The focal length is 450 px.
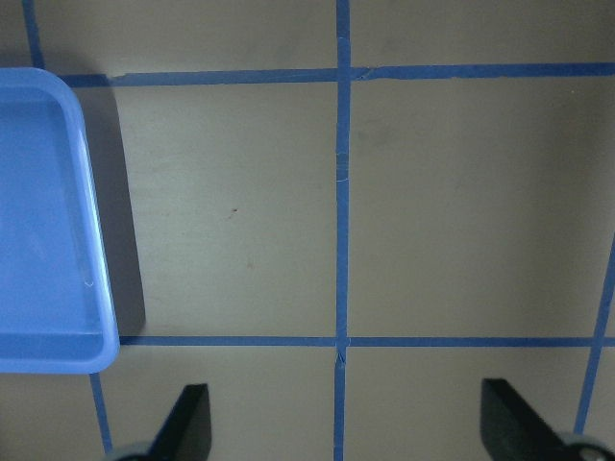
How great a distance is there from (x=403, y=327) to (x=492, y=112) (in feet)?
0.67

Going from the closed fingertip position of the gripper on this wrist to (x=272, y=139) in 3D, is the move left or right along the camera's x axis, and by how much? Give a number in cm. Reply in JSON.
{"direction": "left", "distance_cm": 4.2}

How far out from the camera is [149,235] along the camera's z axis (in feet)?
1.31

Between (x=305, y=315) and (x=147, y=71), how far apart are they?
9.83 inches

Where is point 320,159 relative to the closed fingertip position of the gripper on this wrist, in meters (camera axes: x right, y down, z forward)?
(-0.003, -0.117, 0.214)

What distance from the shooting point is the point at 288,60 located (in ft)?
1.15

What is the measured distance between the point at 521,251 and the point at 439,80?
165 mm

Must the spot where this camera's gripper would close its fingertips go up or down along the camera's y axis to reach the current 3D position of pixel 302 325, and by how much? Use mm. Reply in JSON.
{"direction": "down", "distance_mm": 32}

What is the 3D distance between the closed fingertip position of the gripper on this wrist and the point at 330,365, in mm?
284

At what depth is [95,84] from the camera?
0.36 metres

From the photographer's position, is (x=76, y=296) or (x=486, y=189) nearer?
(x=486, y=189)

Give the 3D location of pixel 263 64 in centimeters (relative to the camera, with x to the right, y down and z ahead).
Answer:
(-3.6, -13.1, 35.2)

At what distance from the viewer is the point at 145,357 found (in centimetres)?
43.9

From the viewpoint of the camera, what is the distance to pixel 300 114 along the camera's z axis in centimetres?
36.3

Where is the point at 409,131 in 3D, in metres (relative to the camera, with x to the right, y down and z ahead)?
(0.082, -0.081, 0.364)

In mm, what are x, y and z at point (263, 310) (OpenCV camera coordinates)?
(-43, 75, 419)

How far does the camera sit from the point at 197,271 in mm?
409

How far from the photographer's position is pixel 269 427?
1.511 ft

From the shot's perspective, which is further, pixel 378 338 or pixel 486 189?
pixel 378 338

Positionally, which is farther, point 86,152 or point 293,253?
point 293,253

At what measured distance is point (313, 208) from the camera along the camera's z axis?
0.39 m

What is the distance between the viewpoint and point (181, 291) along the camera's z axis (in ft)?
1.36

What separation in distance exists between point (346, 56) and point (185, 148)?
0.494 ft

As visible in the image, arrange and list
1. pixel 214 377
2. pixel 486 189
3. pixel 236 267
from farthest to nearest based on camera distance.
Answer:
1. pixel 214 377
2. pixel 236 267
3. pixel 486 189

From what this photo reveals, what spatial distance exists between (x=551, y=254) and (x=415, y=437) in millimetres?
226

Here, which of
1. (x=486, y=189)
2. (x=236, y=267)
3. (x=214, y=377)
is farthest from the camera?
(x=214, y=377)

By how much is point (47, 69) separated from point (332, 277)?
0.963 feet
